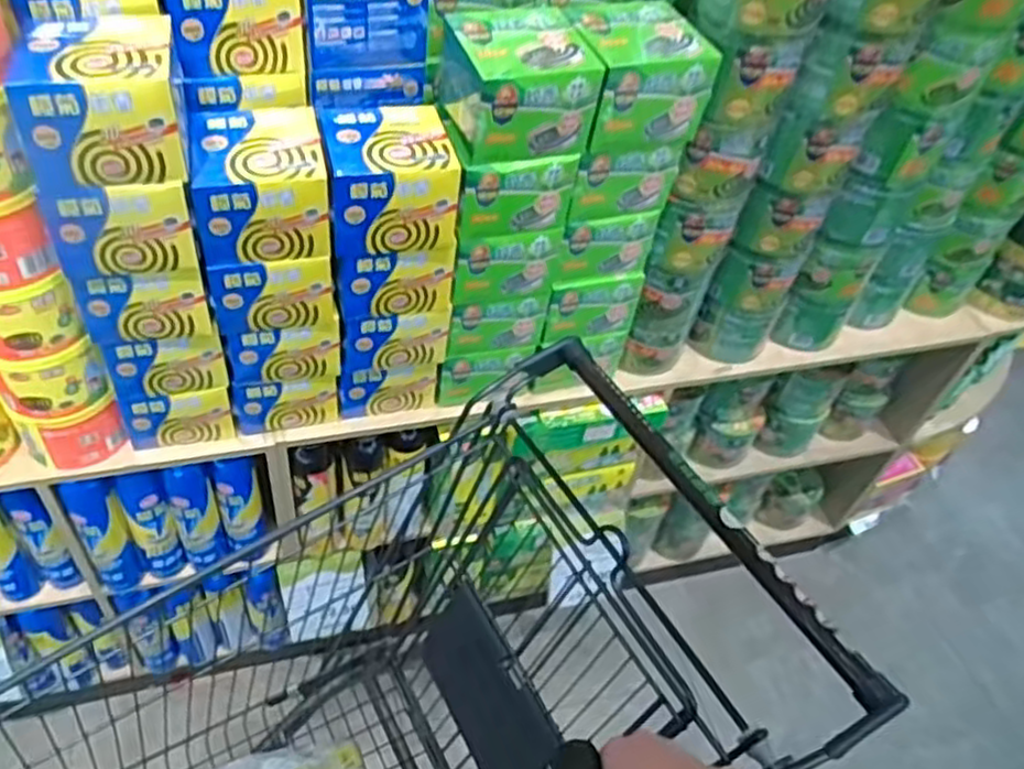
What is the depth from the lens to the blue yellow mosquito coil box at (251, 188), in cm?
84.9
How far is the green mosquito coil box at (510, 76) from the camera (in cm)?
84.3
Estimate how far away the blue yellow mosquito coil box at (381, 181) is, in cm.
88.3
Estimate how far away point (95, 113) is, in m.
0.68
